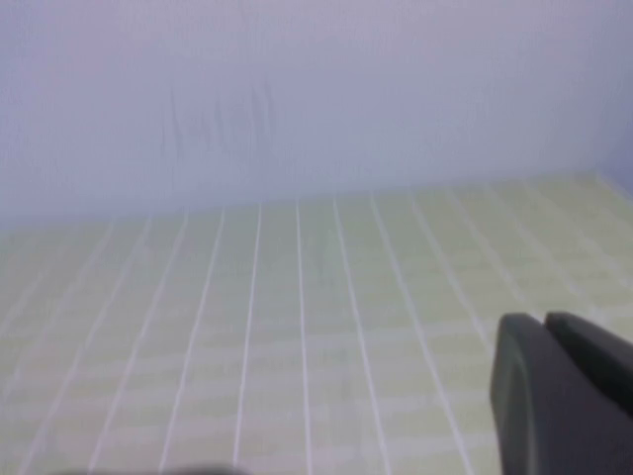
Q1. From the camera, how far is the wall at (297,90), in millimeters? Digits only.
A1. 703

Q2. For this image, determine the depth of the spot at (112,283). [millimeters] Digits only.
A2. 614

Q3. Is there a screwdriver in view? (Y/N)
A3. N

